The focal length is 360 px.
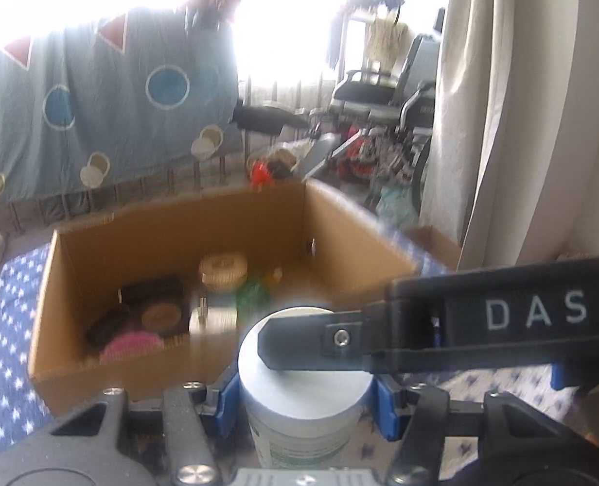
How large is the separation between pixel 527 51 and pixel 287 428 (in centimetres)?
126.1

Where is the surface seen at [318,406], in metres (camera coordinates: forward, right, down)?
(0.106, 0.006, 0.051)

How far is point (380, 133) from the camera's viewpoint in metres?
1.375

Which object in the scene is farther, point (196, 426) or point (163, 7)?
point (163, 7)

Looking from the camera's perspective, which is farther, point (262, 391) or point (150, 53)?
point (150, 53)

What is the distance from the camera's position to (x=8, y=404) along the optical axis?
10.04 inches

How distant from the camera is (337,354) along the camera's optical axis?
8.8 cm

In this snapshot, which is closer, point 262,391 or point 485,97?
point 262,391

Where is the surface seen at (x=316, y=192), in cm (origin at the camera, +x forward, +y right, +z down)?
(44.0, 2.0, -6.2)

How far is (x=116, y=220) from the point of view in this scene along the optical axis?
1.191ft

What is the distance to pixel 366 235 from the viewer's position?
1.180 ft

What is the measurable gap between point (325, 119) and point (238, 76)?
0.506 m

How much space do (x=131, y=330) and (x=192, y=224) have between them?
0.139 metres

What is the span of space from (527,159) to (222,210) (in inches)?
42.45

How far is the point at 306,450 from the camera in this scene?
114 mm

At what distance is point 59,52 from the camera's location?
4.008 feet

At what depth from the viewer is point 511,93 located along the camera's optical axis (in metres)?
0.930

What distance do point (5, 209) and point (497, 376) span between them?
82.52 inches

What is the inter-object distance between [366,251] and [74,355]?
0.304m

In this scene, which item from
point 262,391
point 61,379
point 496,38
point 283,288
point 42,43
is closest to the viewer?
point 262,391

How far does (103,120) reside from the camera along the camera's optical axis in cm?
148.6

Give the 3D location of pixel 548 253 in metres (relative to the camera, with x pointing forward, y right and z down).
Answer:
(1.323, 1.088, 0.011)

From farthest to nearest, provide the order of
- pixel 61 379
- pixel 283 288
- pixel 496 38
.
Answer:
pixel 496 38 → pixel 283 288 → pixel 61 379
